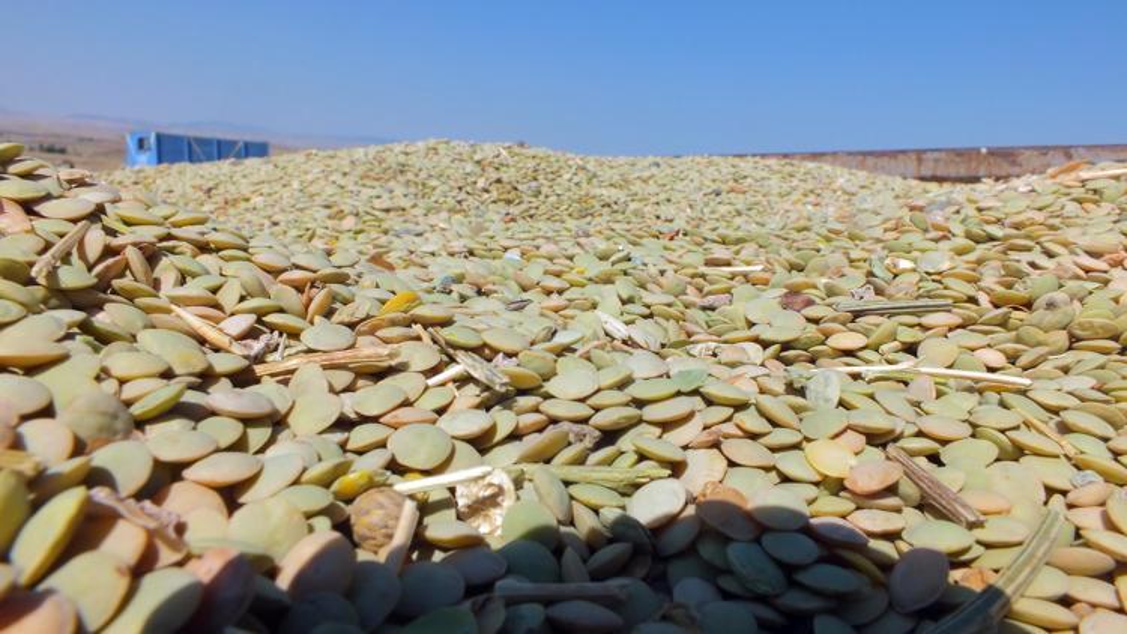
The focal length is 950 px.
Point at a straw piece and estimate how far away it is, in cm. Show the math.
Location: (329, 361)
Edge pixels: (254, 368), (394, 353)
Size in pixels = √((394 − 254)² + (368 − 353)²) = 141 px
Physical size ≈ 1.6 cm
Distance = focal length × physical size ÷ size in pixels = 950 × 1.6 ÷ 141 = 10.8 cm
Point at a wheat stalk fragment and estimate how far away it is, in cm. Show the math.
Location: (933, 373)
Edge pixels: (819, 368), (1031, 380)
Size in pixels = √((1031 − 819)² + (380 − 368)²) = 212 px
Physical size ≈ 2.7 cm
Distance = focal length × physical size ÷ size in pixels = 950 × 2.7 ÷ 212 = 12.1 cm
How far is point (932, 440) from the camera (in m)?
0.108
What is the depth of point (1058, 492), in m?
0.103
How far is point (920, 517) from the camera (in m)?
0.098
